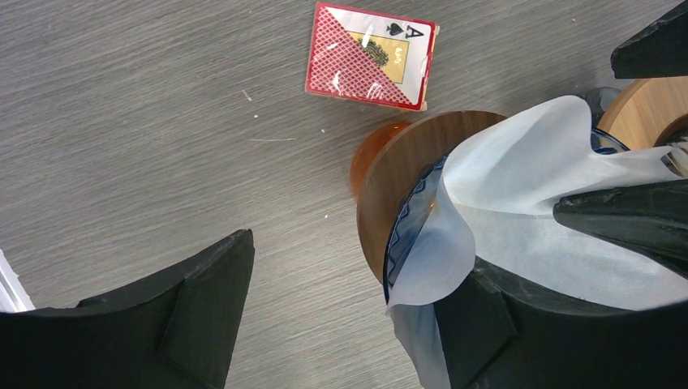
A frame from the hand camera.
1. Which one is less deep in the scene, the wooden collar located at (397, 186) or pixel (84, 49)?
the wooden collar located at (397, 186)
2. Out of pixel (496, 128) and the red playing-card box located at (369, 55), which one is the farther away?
the red playing-card box located at (369, 55)
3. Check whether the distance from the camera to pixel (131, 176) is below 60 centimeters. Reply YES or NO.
YES
